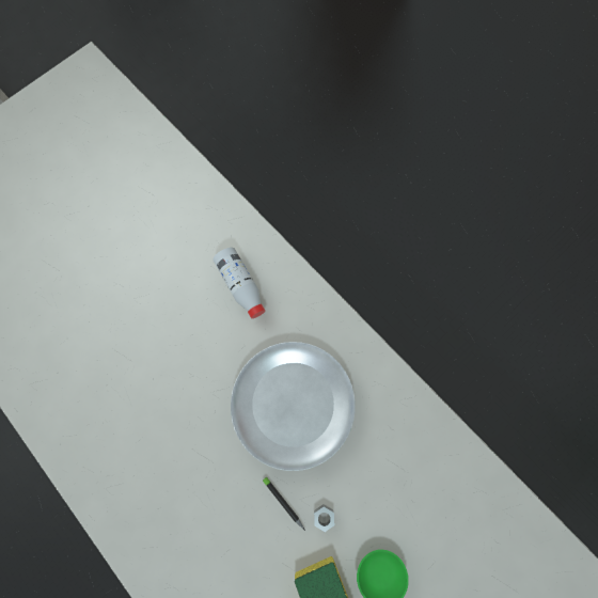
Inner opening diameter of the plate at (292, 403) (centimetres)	21
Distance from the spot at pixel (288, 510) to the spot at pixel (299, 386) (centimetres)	20
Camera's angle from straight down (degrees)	14
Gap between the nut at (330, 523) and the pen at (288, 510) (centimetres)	2
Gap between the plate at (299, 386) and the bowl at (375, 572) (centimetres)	15
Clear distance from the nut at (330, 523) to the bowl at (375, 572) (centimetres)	6
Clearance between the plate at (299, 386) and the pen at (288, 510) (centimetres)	3
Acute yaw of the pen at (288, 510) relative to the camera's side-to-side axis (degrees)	49
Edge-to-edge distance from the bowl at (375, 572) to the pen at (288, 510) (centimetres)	10
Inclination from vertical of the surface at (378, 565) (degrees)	89
